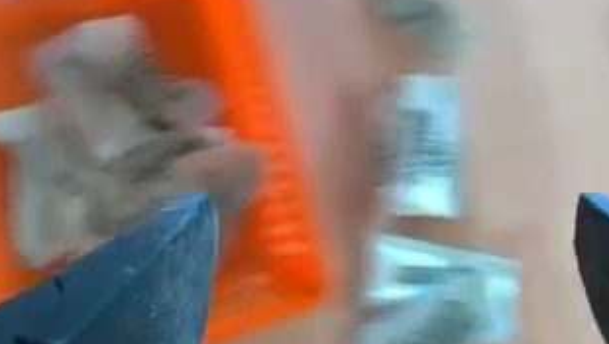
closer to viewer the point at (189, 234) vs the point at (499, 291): point at (189, 234)
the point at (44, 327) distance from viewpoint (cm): 6.6
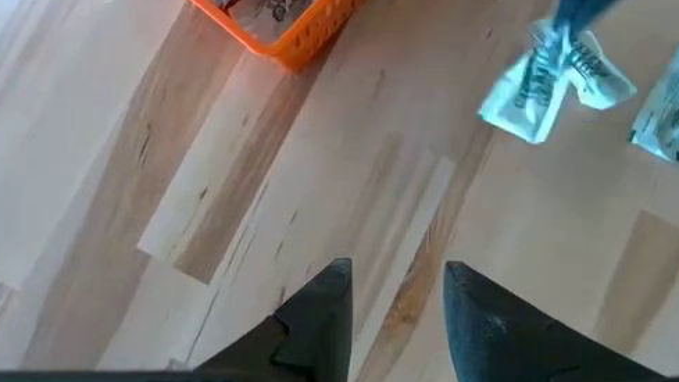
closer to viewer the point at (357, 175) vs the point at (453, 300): point at (453, 300)
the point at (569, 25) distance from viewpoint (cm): 19.2
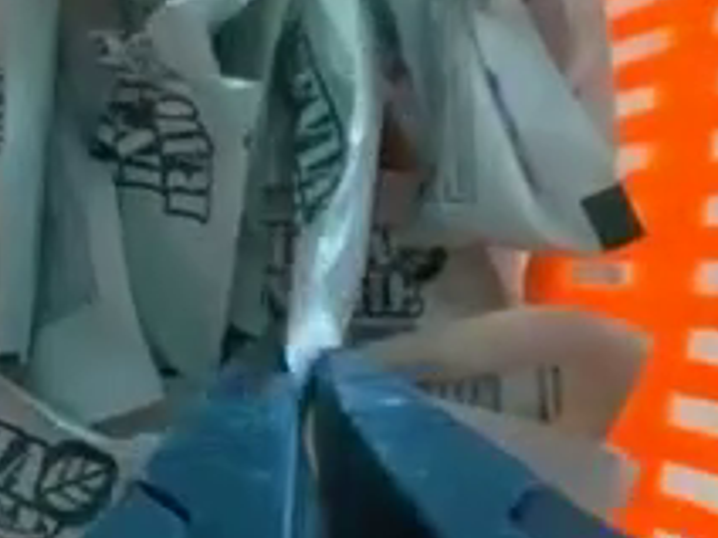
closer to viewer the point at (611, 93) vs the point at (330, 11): point at (330, 11)
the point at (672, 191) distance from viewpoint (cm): 12.9
